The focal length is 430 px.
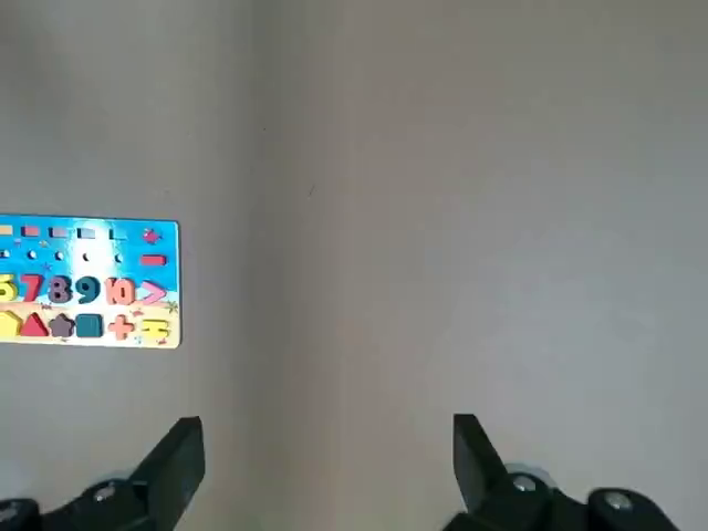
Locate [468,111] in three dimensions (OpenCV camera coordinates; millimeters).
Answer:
(149, -206, 562)

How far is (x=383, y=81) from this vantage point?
55.8cm

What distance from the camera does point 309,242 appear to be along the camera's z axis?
1.923 ft

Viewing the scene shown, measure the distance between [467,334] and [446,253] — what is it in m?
0.118

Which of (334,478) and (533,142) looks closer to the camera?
(533,142)

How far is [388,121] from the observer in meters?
0.565

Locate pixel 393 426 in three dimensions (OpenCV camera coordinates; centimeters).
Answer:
(5.4, 22.9, 61.5)

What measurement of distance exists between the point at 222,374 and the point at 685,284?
65.8cm

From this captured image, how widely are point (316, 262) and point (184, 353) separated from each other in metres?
0.230

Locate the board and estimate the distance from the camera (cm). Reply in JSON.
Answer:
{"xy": [90, 282], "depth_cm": 58.9}

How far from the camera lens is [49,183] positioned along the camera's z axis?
57.7 cm

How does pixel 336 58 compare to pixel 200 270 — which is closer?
pixel 336 58

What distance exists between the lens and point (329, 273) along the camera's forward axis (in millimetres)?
590

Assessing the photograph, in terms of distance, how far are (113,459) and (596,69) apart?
2.837ft

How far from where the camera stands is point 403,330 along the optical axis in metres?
0.599

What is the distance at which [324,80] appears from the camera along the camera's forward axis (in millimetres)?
559

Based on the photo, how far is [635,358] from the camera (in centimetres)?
60.1

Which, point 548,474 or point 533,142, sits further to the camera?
point 548,474
